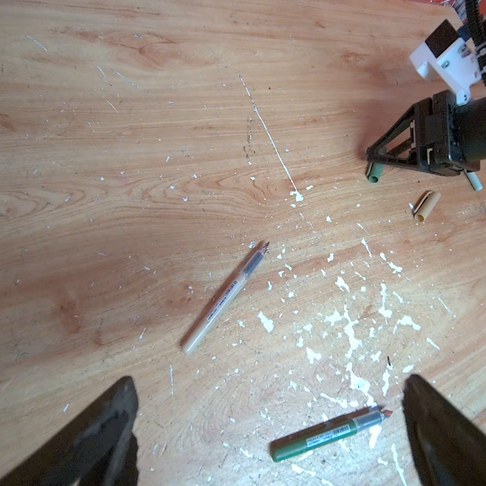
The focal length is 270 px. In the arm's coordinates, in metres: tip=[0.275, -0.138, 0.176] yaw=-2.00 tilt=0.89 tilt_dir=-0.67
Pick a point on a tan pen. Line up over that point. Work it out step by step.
Tan pen: at (225, 299)
Spot straight below the gripper: (211, 369)
Offset right in the picture ≈ 0.007 m
Offset up in the picture ≈ 0.056 m
Picture right, in the arm's axes = (cos(yaw), sin(yaw)) = (cos(-2.00), sin(-2.00)) = (-0.416, -0.909)
Picture up, in the arm's axes = (-sin(yaw), cos(yaw)) = (0.909, -0.416)
Move = offset right × picture right + offset up × picture up = 0.007 × (-0.416, -0.909) + 0.056 × (0.909, -0.416) = (0.048, -0.030) m
Target = tip + move = (0.275, -0.138) + (0.048, -0.030) = (0.323, -0.168) m
Distance to move = √(0.048² + (-0.030)²) = 0.057 m
Lined up before the move (within 0.02 m)? 0.057 ≥ 0.02, so no
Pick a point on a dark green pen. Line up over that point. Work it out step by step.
Dark green pen: at (330, 433)
Spot straight below the gripper: (211, 369)
Offset right in the picture ≈ 0.107 m
Offset up in the picture ≈ -0.050 m
Picture right, in the arm's axes = (cos(yaw), sin(yaw)) = (cos(-2.00), sin(-2.00)) = (-0.416, -0.909)
Picture up, in the arm's axes = (-sin(yaw), cos(yaw)) = (0.909, -0.416)
Move = offset right × picture right + offset up × picture up = 0.107 × (-0.416, -0.909) + (-0.050) × (0.909, -0.416) = (-0.090, -0.076) m
Target = tip + move = (0.275, -0.138) + (-0.090, -0.076) = (0.185, -0.214) m
Distance to move = √((-0.090)² + (-0.076)²) = 0.118 m
Lined up before the move (within 0.02 m)? 0.118 ≥ 0.02, so no
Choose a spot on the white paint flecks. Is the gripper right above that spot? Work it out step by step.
White paint flecks: at (348, 328)
Spot straight below the gripper: (211, 369)
Offset right in the picture ≈ 0.141 m
Offset up in the picture ≈ 0.035 m
Picture right, in the arm's axes = (cos(yaw), sin(yaw)) = (cos(-2.00), sin(-2.00)) = (-0.416, -0.909)
Picture up, in the arm's axes = (-sin(yaw), cos(yaw)) = (0.909, -0.416)
Move = offset right × picture right + offset up × picture up = 0.141 × (-0.416, -0.909) + 0.035 × (0.909, -0.416) = (-0.027, -0.143) m
Target = tip + move = (0.275, -0.138) + (-0.027, -0.143) = (0.248, -0.281) m
Distance to move = √((-0.027)² + (-0.143)²) = 0.146 m
Lined up (within 0.02 m)? 0.146 ≥ 0.02, so no
